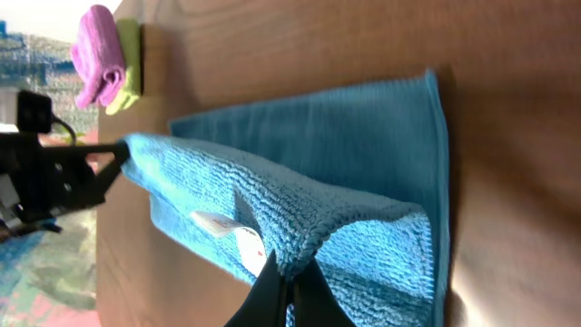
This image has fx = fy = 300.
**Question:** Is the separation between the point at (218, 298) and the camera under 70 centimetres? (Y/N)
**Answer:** Y

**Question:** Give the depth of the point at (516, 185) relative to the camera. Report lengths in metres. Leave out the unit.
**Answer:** 0.102

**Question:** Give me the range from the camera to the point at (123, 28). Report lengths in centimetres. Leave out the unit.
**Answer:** 46.6

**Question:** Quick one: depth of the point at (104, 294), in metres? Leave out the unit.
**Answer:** 0.728

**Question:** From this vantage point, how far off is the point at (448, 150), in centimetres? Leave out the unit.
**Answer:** 11.8

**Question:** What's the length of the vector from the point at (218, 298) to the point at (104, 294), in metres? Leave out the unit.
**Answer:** 0.641

